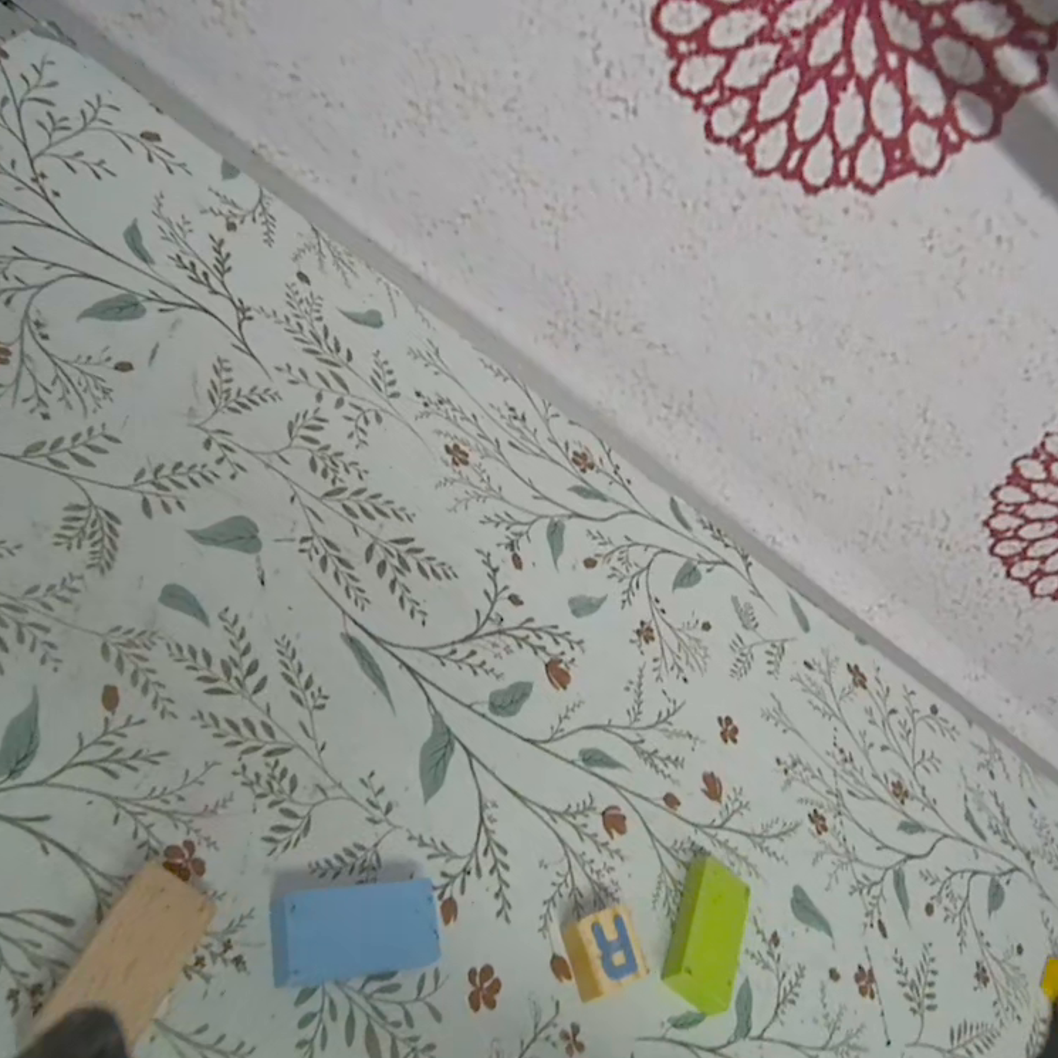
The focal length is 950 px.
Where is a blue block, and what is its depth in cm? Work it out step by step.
Position in the image: (362, 928)
Edges: (274, 941), (438, 924)
Span in pixels = √((438 - 274)² + (941 - 924)²) = 165 px
True span ≈ 6.1 cm
Distance = focal length × true span / span in pixels = 950 × 6.1 / 165 = 35.1 cm
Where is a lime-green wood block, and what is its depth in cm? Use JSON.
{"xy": [713, 898], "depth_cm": 46.3}
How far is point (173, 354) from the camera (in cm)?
45.5
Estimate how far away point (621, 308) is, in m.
0.614
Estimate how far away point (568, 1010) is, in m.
0.407
